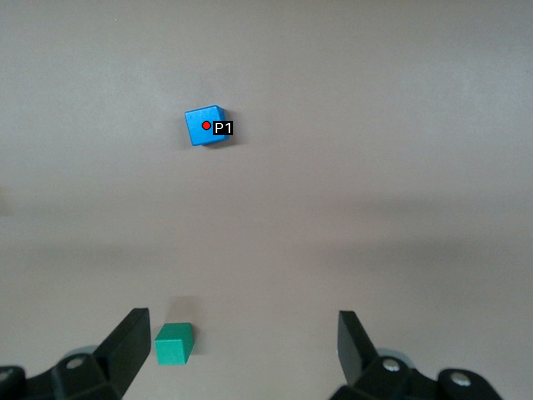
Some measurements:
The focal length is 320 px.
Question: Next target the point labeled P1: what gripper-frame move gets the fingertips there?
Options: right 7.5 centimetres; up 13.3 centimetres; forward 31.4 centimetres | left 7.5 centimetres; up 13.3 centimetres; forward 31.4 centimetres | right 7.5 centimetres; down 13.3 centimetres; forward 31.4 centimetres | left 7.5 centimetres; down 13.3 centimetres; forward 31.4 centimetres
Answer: left 7.5 centimetres; up 13.3 centimetres; forward 31.4 centimetres

